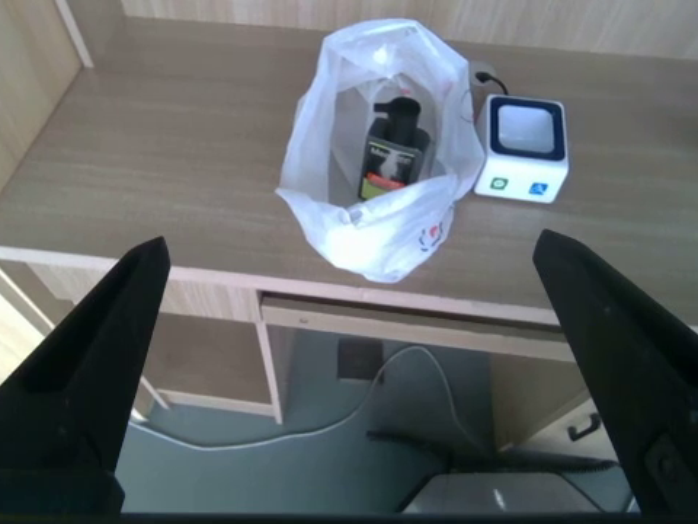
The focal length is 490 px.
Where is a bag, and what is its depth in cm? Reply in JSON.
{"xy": [387, 60], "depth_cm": 63.2}
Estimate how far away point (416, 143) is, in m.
0.492
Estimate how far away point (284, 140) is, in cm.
63.5
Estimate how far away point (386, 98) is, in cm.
66.9
